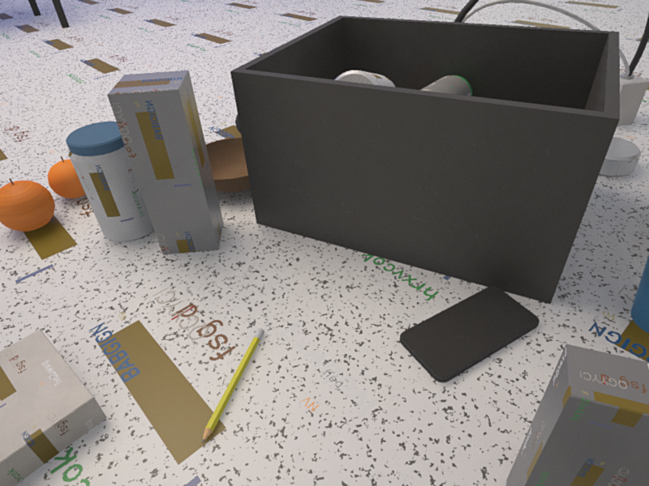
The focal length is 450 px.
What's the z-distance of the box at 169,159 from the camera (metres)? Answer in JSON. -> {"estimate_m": 0.529}
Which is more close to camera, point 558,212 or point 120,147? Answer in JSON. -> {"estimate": "point 558,212"}
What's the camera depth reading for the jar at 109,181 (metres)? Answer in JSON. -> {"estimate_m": 0.578}
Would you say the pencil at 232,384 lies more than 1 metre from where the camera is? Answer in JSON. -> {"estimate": false}
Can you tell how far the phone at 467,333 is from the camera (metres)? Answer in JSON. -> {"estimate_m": 0.473}
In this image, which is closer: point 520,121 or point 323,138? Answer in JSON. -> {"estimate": "point 520,121"}
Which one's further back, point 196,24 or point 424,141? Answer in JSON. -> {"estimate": "point 196,24"}
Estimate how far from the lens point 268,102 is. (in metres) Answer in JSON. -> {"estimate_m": 0.528}
